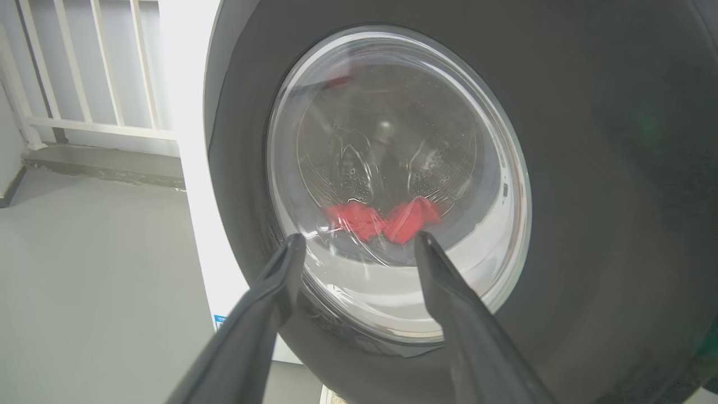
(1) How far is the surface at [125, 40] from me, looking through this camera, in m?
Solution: About 1.12 m.
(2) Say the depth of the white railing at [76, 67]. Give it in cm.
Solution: About 114 cm.
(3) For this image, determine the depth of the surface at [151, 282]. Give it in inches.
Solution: About 31 in.
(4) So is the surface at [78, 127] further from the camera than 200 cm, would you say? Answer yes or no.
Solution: No.
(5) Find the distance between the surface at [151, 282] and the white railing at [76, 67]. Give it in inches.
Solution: About 46 in.
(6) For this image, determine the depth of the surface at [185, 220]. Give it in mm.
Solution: About 1083 mm.
